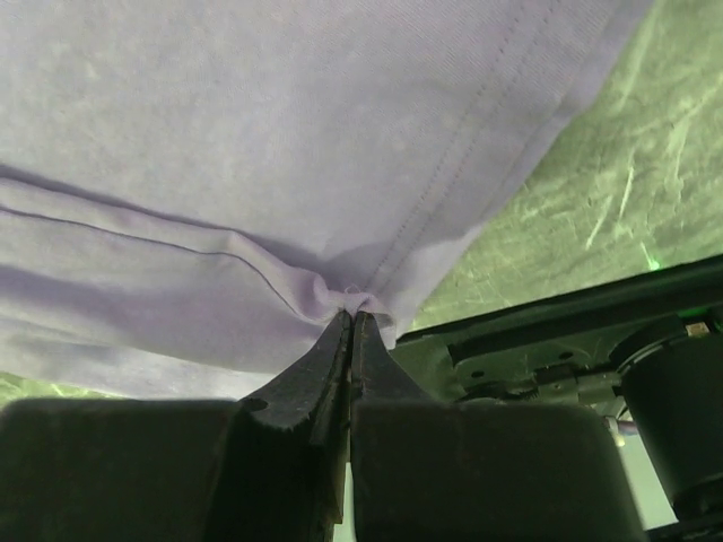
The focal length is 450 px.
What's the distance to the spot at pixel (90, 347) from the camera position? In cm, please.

The spot at pixel (90, 347) sits 19.4 cm from the camera.

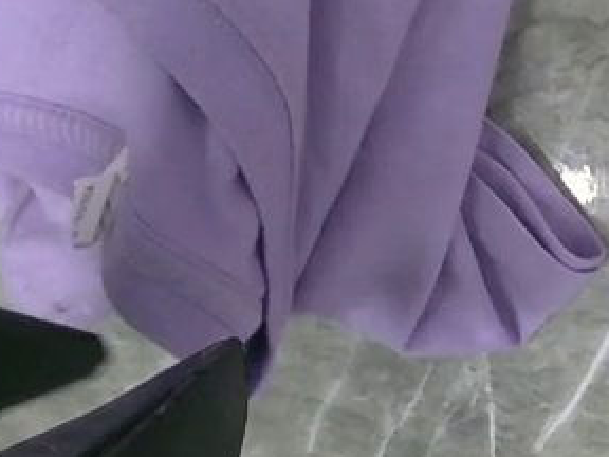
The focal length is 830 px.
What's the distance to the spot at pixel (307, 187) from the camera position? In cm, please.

The spot at pixel (307, 187) sits 26.0 cm from the camera.

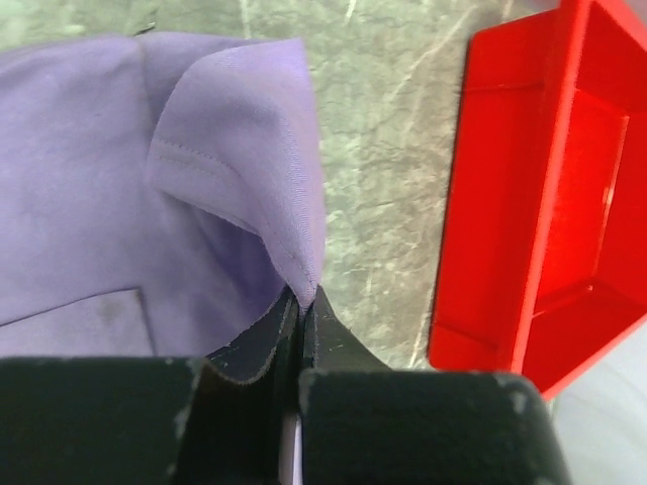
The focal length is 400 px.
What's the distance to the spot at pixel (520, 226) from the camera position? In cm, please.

The spot at pixel (520, 226) sits 25.1 cm from the camera.

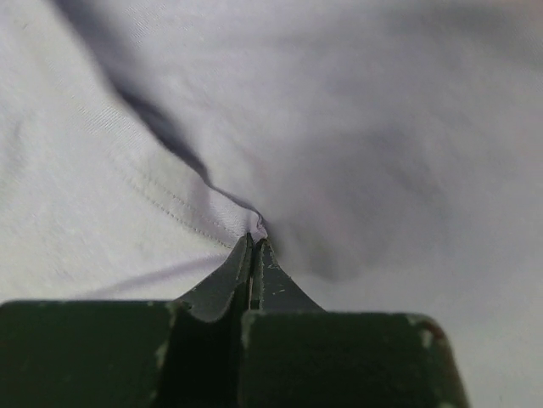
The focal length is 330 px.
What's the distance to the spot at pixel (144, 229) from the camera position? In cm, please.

The spot at pixel (144, 229) sits 15.1 cm from the camera.

